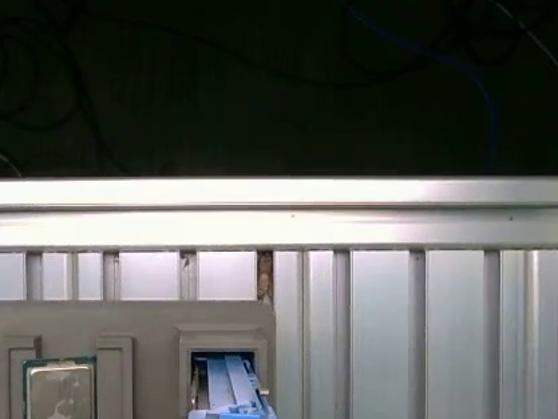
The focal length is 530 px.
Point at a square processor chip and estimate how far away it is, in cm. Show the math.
Pixel: (59, 395)
Endpoints: (23, 397), (95, 395)
Apparent size = sqrt((95 - 23)^2 + (397 - 395)^2) = 72 px
Actual size: about 3.4 cm
Depth = focal length * actual size / apparent size = 530 * 3.4 / 72 = 25.0 cm
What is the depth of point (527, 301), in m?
0.278
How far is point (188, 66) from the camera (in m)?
1.095
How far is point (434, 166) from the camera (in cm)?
110.4
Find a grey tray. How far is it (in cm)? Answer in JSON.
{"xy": [139, 323], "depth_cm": 26.7}
